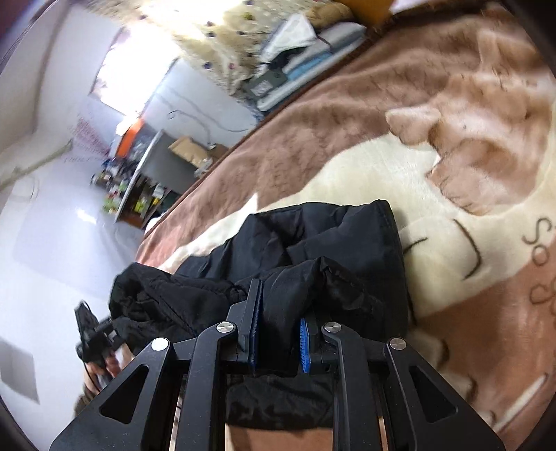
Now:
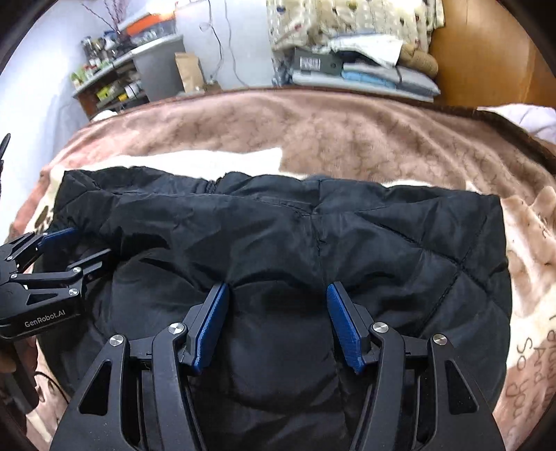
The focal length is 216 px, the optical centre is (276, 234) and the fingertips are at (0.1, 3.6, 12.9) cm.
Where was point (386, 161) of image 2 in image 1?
[315, 155]
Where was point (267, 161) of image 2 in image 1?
[251, 207]
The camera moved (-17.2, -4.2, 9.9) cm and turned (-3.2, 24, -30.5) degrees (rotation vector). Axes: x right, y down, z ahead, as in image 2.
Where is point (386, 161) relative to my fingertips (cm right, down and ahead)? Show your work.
Same point in image 1: (315, 155)
Lens distortion: too large to triangulate
Depth by eye: about 27.4 cm
Right of the camera: about 16.1 cm
Down from the camera: about -10.7 cm
Offset = (right, down, depth) - fingertips = (16.1, -10.7, 27.4) - (0.1, 3.6, 12.9) = (16.0, -14.3, 14.5) cm
Would the fingertips close on that exact spot? no
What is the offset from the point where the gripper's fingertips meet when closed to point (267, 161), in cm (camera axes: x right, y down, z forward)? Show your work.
Same point in image 1: (251, 207)
Lens distortion: small
Corrected for the turn = (251, 207) rotated by (3.2, -24, 30.5) degrees = (177, 154)
Shift in x = 177 - 267 = -90 px
Pixels from centre = 177 - 276 = -99 px
Depth = (focal length * move right - pixels from centre * move ahead) / shift = (216 * (-17.2) - (-99) * 9.9) / (-90) = (-3715.2 - (-980.1)) / (-90) = -2735.1 / (-90) = 30.4 cm
Right of the camera: about -1.3 cm
Down from the camera: about -10.7 cm
Offset = (right, down, depth) - fingertips = (-1.3, -10.7, 30.4) - (0.1, 3.6, 12.9) = (-1.4, -14.3, 17.5) cm
Would the fingertips close on that exact spot? no
